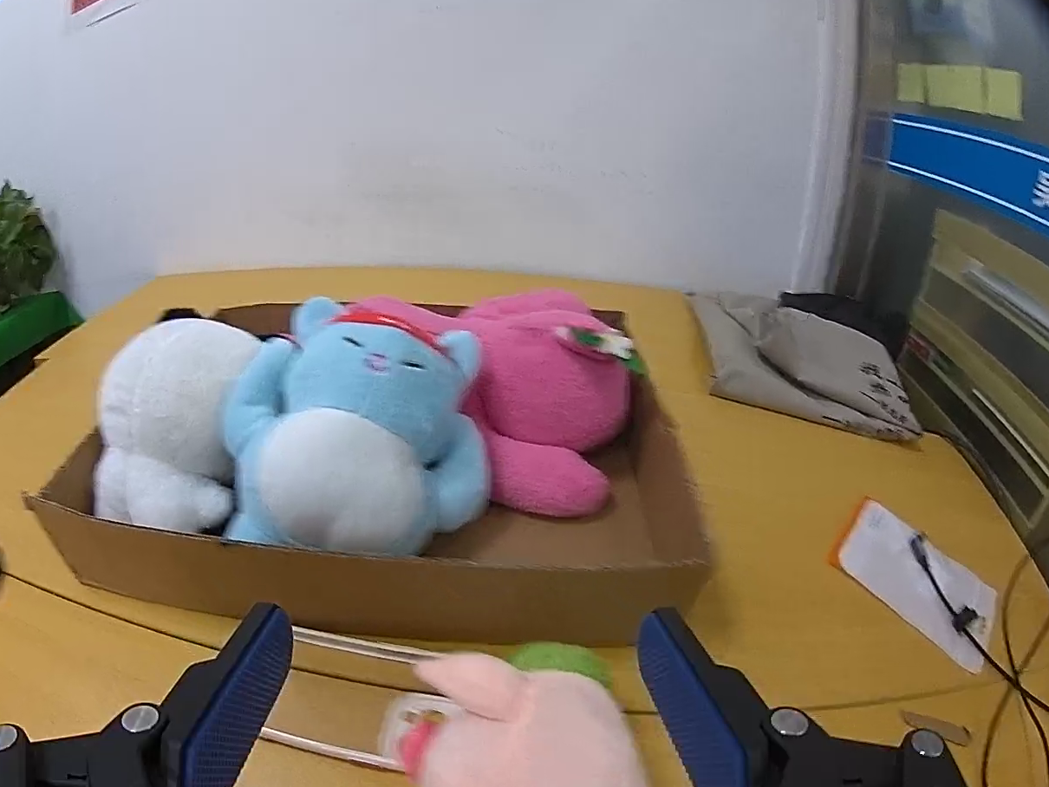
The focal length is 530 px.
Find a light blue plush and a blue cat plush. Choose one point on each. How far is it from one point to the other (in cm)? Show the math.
Light blue plush: pixel (381, 374), depth ≈ 30.6 cm
Blue cat plush: pixel (352, 445), depth ≈ 29.1 cm
Offset in the image plane ≈ 4.4 cm
Depth offset = 30.6 - 29.1 = 1.5 cm
Total distance = √(offset in the image plane² + depth offset²) = √(4.4² + 1.5²) = 4.6 cm
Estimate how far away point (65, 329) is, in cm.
104.3
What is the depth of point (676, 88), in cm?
65.6
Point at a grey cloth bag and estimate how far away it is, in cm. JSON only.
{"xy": [775, 359], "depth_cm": 55.2}
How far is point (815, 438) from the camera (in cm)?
49.5
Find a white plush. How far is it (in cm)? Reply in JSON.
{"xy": [164, 468], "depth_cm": 31.8}
